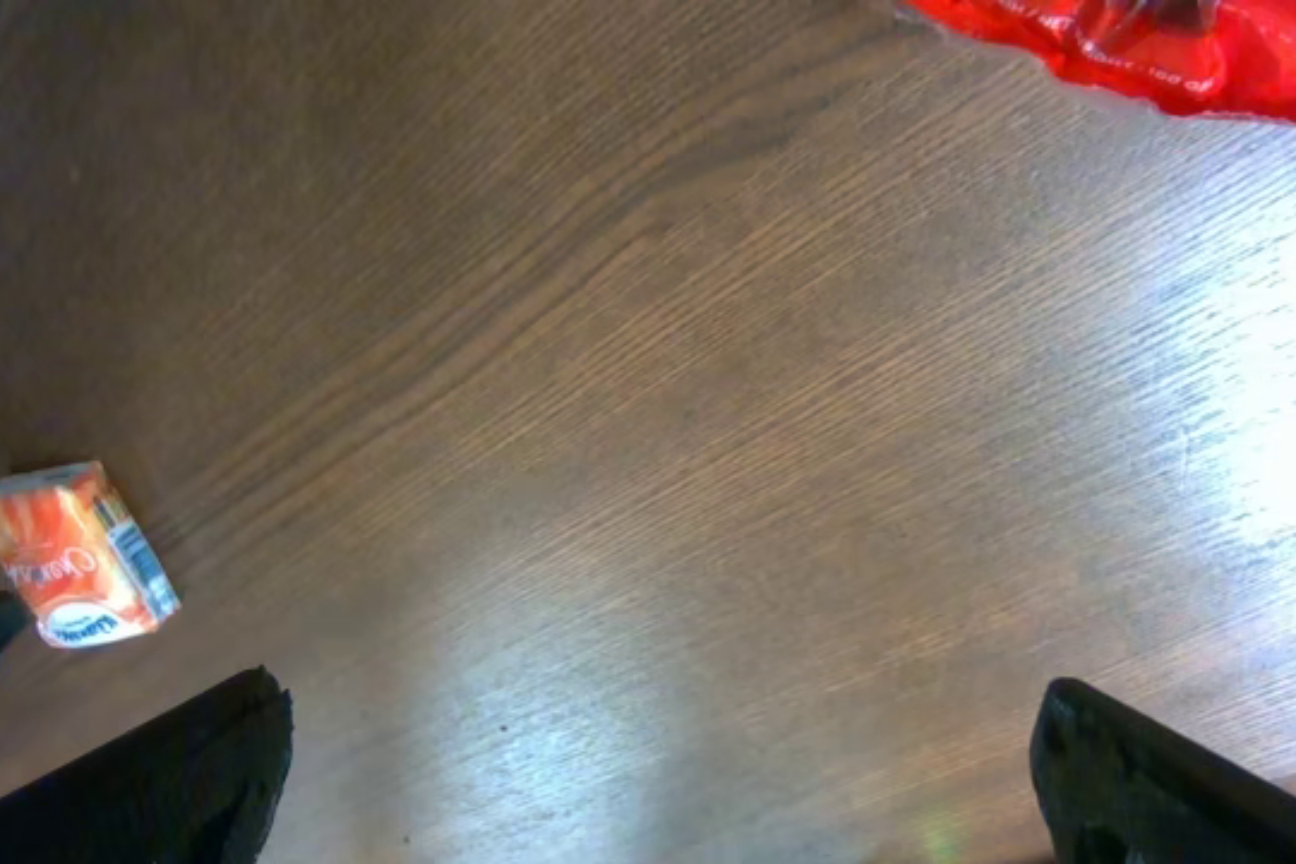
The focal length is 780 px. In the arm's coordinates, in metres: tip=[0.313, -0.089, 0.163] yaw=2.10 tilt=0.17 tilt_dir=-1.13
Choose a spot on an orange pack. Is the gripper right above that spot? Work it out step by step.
Orange pack: at (58, 531)
Going straight down, the gripper lands at: (750, 327)
Error right in the image ≈ -0.270 m
Error up in the image ≈ -0.091 m
Image right, in the arm's axes = (cos(yaw), sin(yaw)) = (cos(2.10), sin(2.10)) = (-0.505, 0.863)
Image up, in the arm's axes = (-sin(yaw), cos(yaw)) = (-0.863, -0.505)
Move = error right × image right + error up × image up = -0.270 × (-0.505, 0.863) + (-0.091) × (-0.863, -0.505) = (0.215, -0.187) m
Target = tip + move = (0.313, -0.089) + (0.215, -0.187) = (0.528, -0.276) m
Distance to move = √(0.215² + (-0.187)²) = 0.285 m
Lined up (within 0.02 m)? 0.285 ≥ 0.02, so no
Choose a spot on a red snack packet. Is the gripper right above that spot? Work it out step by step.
Red snack packet: at (1266, 58)
Going straight down, the gripper lands at: (750, 327)
Error right in the image ≈ 0.092 m
Error up in the image ≈ 0.076 m
Image right, in the arm's axes = (cos(yaw), sin(yaw)) = (cos(2.10), sin(2.10)) = (-0.505, 0.863)
Image up, in the arm's axes = (-sin(yaw), cos(yaw)) = (-0.863, -0.505)
Move = error right × image right + error up × image up = 0.092 × (-0.505, 0.863) + 0.076 × (-0.863, -0.505) = (-0.112, 0.041) m
Target = tip + move = (0.313, -0.089) + (-0.112, 0.041) = (0.201, -0.048) m
Distance to move = √((-0.112)² + 0.041²) = 0.119 m
Lined up (within 0.02 m)? 0.119 ≥ 0.02, so no
